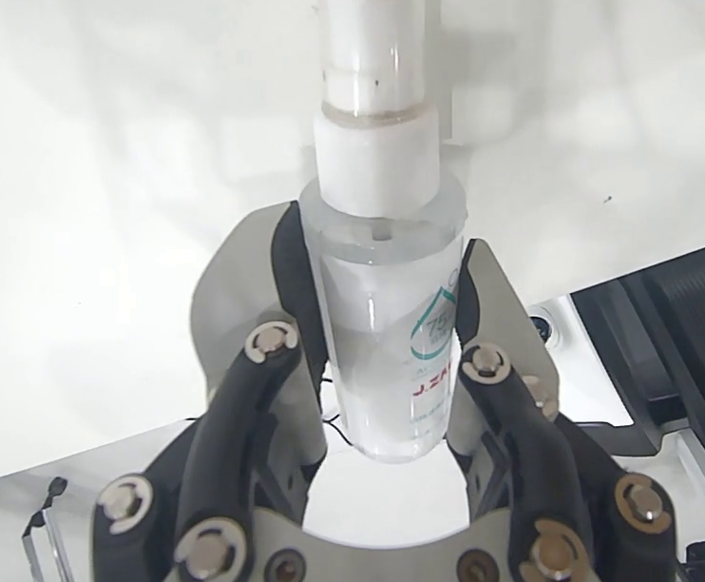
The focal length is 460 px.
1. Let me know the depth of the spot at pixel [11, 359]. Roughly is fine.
19 centimetres
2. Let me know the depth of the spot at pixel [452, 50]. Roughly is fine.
10 centimetres
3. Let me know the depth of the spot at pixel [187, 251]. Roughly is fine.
15 centimetres
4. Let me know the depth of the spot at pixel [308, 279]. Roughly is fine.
12 centimetres
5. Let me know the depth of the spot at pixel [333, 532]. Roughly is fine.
175 centimetres
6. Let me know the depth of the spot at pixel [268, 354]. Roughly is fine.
9 centimetres
